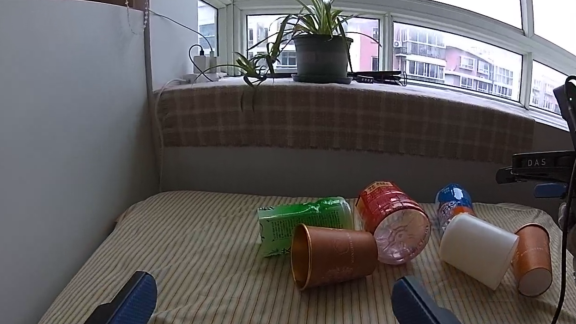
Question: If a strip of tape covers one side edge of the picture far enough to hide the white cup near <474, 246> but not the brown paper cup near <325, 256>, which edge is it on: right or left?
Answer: right

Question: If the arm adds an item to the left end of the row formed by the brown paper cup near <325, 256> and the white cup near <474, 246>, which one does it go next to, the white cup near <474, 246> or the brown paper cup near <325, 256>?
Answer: the brown paper cup

